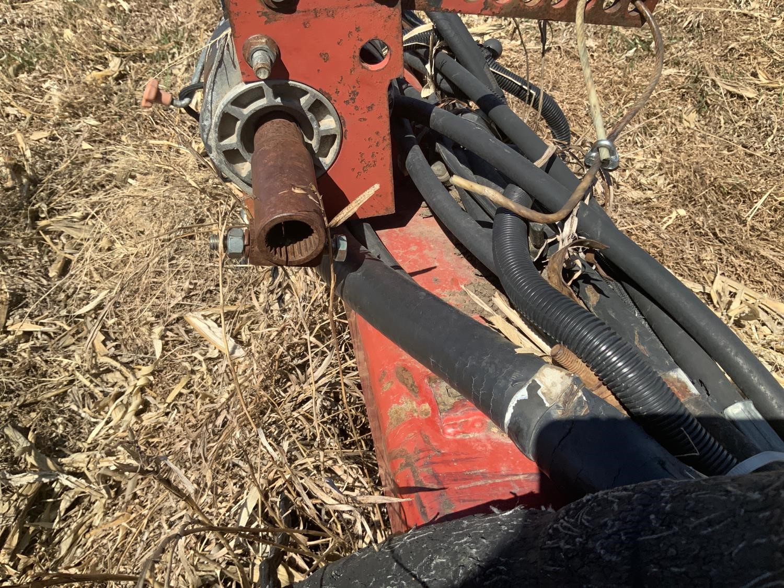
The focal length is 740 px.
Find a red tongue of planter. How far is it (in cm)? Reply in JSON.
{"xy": [432, 411], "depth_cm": 57.8}
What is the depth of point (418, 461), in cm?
54.6
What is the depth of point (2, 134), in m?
1.106
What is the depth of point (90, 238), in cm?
95.3
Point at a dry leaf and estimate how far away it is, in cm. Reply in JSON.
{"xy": [214, 335], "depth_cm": 83.7}
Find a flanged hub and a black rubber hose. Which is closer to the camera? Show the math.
Flanged hub: at (260, 108), depth ≈ 62.9 cm
Black rubber hose: at (504, 382), depth ≈ 49.8 cm
Compare the depths: 49.8 < 62.9
Closer to the camera: black rubber hose
